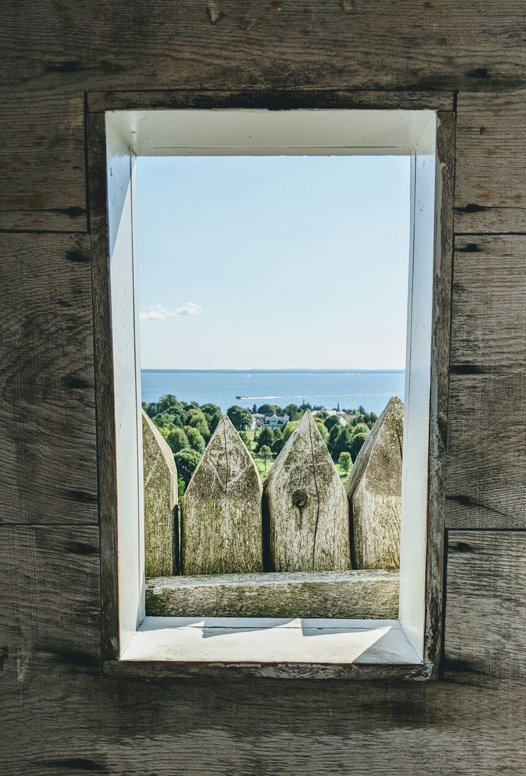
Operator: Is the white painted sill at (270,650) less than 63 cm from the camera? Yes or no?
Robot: No
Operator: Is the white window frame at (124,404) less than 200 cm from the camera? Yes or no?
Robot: Yes
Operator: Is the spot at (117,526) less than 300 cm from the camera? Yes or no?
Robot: Yes
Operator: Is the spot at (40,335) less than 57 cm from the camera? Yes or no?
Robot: No
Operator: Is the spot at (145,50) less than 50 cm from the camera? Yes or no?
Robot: No
